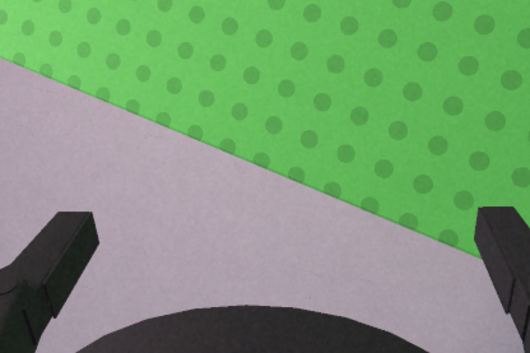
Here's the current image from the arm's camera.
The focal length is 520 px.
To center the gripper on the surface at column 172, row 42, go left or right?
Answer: left
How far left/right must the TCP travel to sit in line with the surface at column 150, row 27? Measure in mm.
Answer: 93 millimetres to the left
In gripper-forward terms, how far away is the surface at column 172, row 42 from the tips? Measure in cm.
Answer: 18.6 centimetres
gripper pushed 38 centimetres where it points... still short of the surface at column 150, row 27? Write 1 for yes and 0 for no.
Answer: 0
